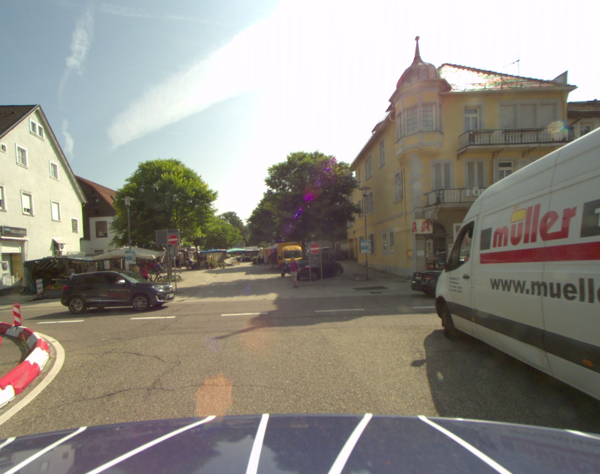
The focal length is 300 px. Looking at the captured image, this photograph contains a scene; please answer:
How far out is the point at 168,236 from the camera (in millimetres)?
19914

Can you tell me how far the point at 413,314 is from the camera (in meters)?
8.85

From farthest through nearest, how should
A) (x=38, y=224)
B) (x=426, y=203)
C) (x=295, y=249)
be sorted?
(x=295, y=249) → (x=38, y=224) → (x=426, y=203)

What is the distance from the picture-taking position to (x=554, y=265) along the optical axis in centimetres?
307

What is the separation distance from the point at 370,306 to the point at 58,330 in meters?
9.80

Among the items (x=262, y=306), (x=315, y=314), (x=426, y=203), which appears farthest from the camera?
(x=426, y=203)

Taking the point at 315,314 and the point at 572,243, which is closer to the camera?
the point at 572,243

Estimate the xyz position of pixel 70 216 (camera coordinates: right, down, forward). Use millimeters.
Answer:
(-19786, -1744, 24188)

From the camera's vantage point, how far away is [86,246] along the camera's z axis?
28.5 m

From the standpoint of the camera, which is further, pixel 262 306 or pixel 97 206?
pixel 97 206

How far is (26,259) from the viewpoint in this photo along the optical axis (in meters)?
18.4

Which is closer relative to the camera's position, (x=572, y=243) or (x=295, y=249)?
(x=572, y=243)

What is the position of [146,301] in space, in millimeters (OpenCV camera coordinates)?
(-5749, 2370, 10515)

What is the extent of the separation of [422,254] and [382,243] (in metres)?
6.30

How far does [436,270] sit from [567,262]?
2.72m

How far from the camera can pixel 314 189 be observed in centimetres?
2230

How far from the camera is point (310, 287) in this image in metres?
17.3

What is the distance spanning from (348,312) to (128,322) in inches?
276

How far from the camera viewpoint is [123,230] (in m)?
21.3

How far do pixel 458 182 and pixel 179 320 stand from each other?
55.0 ft

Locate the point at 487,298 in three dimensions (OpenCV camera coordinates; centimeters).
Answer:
(240, 82, 422)

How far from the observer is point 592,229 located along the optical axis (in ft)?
8.92

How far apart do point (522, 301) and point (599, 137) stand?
5.31 ft
